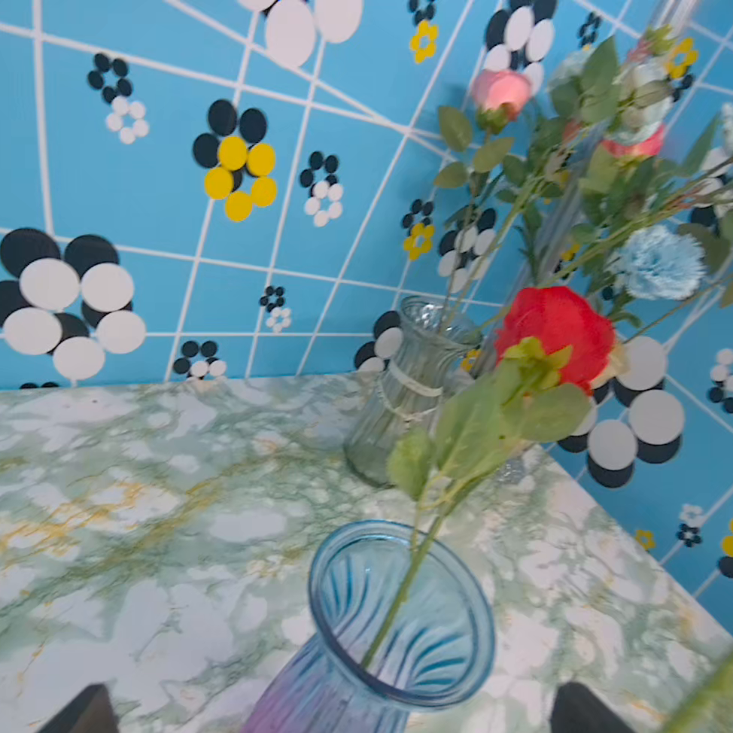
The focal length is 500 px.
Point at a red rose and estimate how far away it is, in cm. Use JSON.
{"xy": [554, 333], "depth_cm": 33.2}
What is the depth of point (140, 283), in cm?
59.4
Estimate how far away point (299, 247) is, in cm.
67.1
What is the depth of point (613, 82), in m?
0.599
